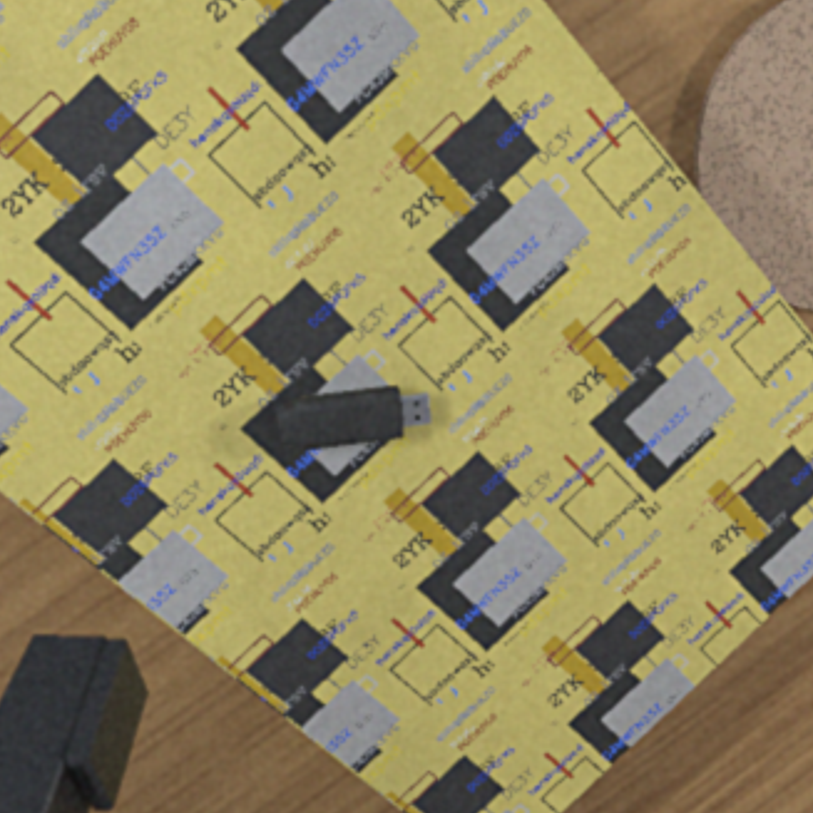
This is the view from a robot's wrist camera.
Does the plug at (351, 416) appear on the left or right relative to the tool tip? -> left
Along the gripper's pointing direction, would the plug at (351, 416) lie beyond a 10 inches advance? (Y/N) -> N
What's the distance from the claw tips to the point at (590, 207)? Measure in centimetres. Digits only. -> 16.2
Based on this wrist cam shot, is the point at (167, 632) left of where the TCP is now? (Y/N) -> Y
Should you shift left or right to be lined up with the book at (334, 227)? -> left
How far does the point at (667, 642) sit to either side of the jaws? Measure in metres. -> right: 0.042
